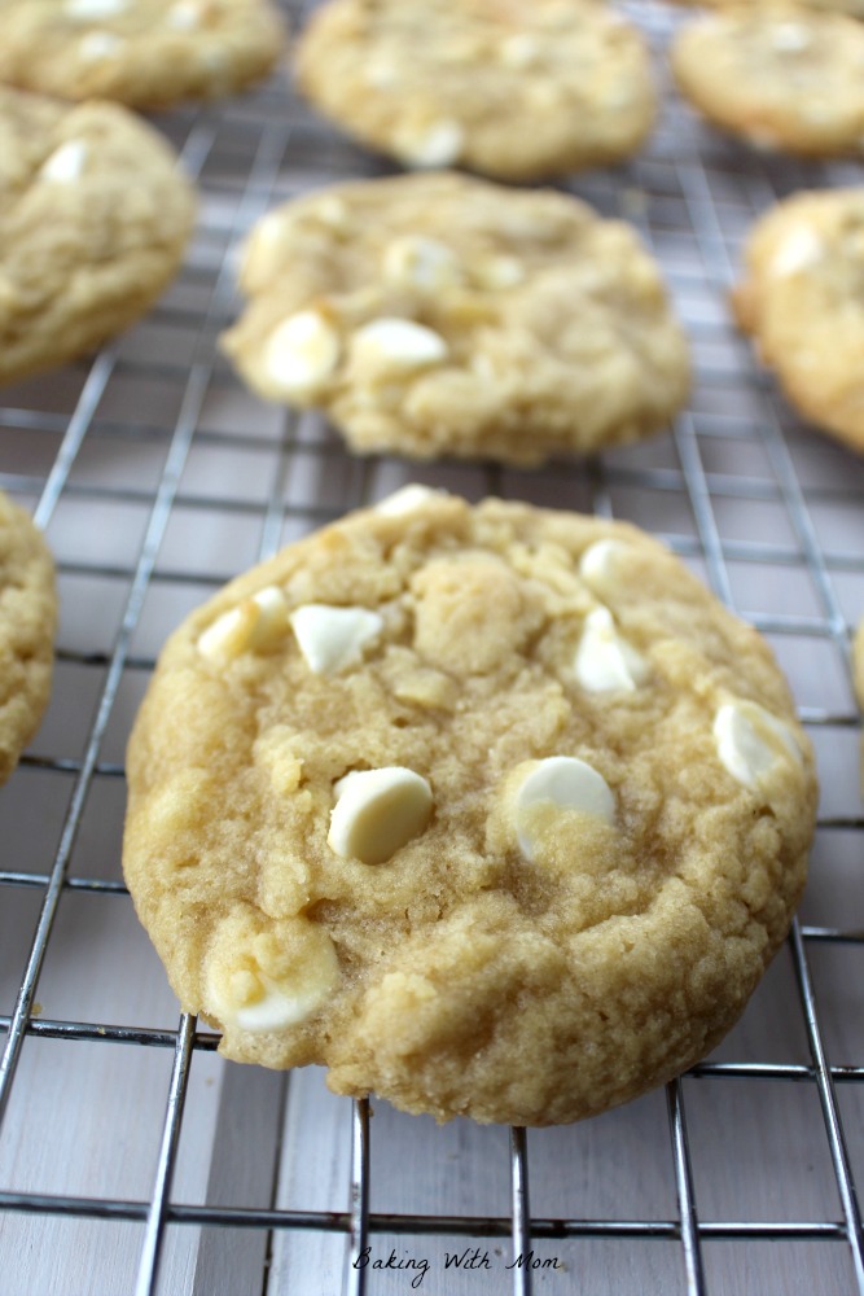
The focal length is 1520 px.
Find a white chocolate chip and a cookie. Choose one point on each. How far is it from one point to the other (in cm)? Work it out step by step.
White chocolate chip: pixel (272, 986), depth: about 14.2 cm
Cookie: pixel (470, 809), depth: about 15.5 cm
Gap across the image: about 2.4 cm
Depth gap = 15.5 - 14.2 = 1.3 cm
Straight-line distance = sqrt(gap across the image^2 + depth gap^2) = sqrt(2.4^2 + 1.3^2) = 2.7 cm
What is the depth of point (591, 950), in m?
0.145
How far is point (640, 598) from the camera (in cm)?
17.9
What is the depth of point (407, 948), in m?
0.144
